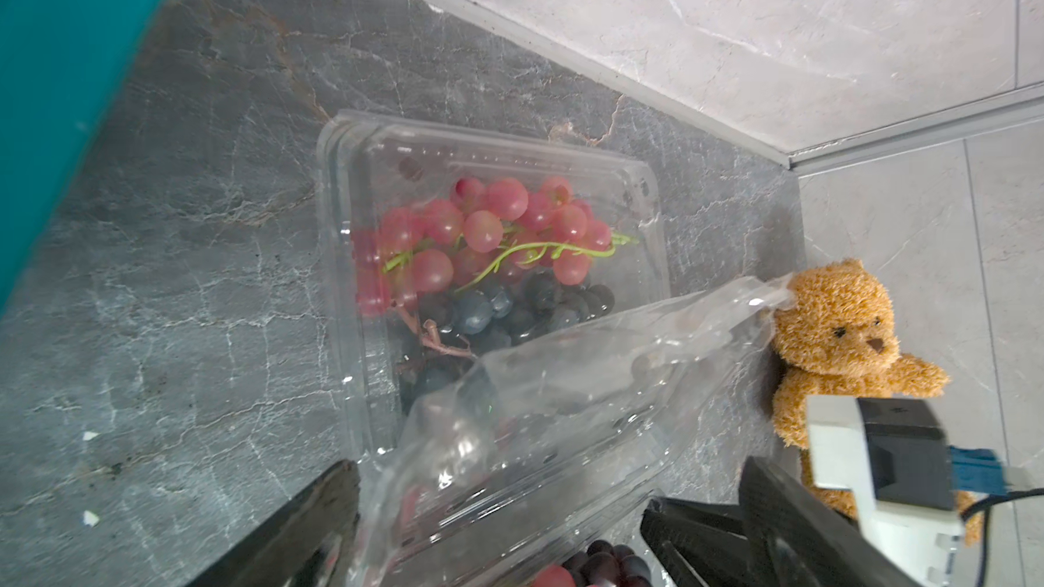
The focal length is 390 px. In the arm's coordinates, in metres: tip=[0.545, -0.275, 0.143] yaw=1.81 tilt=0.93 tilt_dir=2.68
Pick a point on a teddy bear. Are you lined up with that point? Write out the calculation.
Teddy bear: pixel (836, 343)
Where the gripper would land, going straight down: (387, 422)
Error right in the image: about 0.427 m
Error up in the image: about 0.035 m
Image right, in the arm's axes = (cos(yaw), sin(yaw)) = (cos(1.81), sin(1.81)) = (-0.237, 0.972)
Image up, in the arm's axes = (-sin(yaw), cos(yaw)) = (-0.972, -0.237)
Move = error right * image right + error up * image up = 0.427 * (-0.237, 0.972) + 0.035 * (-0.972, -0.237) = (-0.135, 0.407) m
Goal = tip + move = (0.545, -0.275) + (-0.135, 0.407) = (0.410, 0.132) m
Distance to move = sqrt((-0.135)^2 + 0.407^2) = 0.429 m
Lined up (within 0.02 m)? 0.429 >= 0.02, so no
